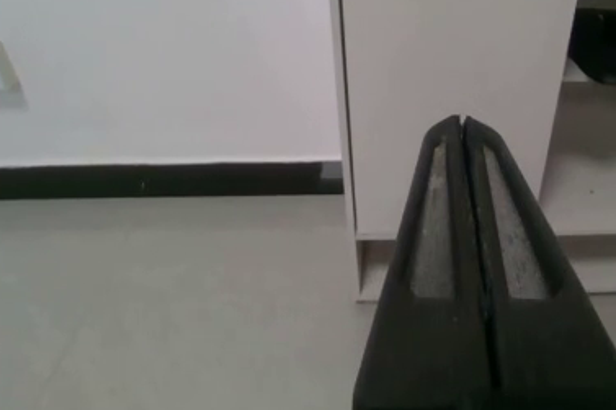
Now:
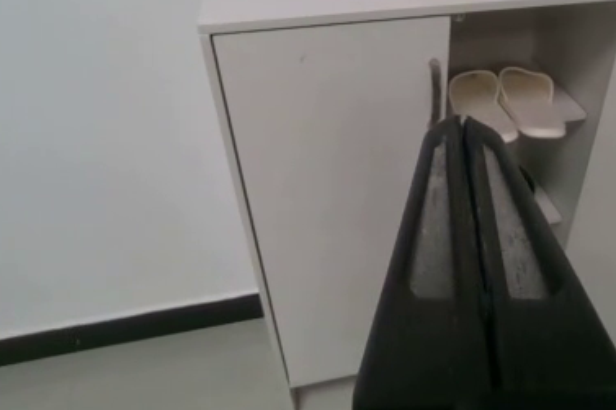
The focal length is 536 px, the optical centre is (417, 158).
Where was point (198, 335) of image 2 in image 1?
[267, 202]
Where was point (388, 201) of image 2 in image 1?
out of view
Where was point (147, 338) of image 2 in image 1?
[214, 197]
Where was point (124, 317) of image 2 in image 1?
[193, 164]
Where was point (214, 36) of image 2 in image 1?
out of view
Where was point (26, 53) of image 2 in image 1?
out of view
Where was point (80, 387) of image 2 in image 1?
[139, 231]
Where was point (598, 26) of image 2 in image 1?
out of view
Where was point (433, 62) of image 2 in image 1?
out of view
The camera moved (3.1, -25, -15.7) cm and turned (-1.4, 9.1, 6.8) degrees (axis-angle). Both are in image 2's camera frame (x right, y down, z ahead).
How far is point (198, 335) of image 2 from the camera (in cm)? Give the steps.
Match in image 1: (267, 202)
Lens distortion: small
Corrected for the turn = (267, 202) rotated by (1.4, -9.1, -6.8) degrees = (177, 215)
Disparity in y = 215 - 335 = -120 px
Pixels from centre = 215 - 158 = 57 px
Depth = (focal length * move down - pixels from centre * move ahead) / disparity = (536 * (-25) - 57 * (-15.7)) / (-120) = (-13400 - (-894.9)) / (-120) = -12505.1 / (-120) = 104.2 cm
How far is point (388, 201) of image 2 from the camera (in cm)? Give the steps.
Match in image 1: out of view, so can't triangulate
Estimated depth: about 64.6 cm
